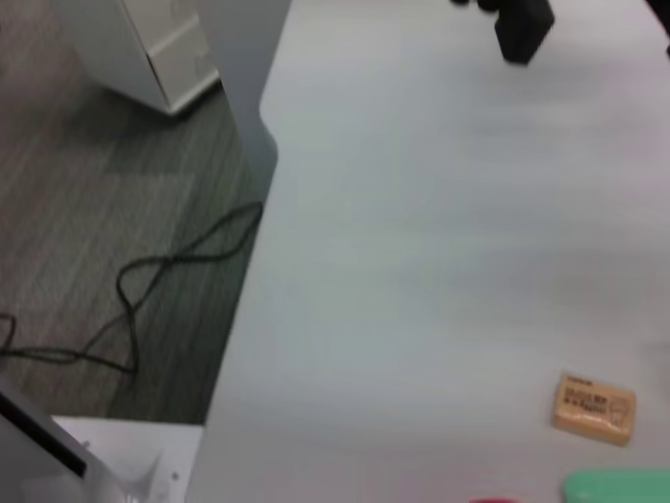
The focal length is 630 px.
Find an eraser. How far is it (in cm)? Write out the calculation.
Position in the image: (597, 411)
Edges: (588, 437), (602, 384)
Size in the image = √((602 - 588)² + (437 - 384)²) = 55 px
Actual size ≈ 2.4 cm
Distance = focal length × actual size / size in the image = 630 × 2.4 / 55 = 27.5 cm
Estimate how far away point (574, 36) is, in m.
0.459
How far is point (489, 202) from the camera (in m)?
0.368
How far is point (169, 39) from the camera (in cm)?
161.7
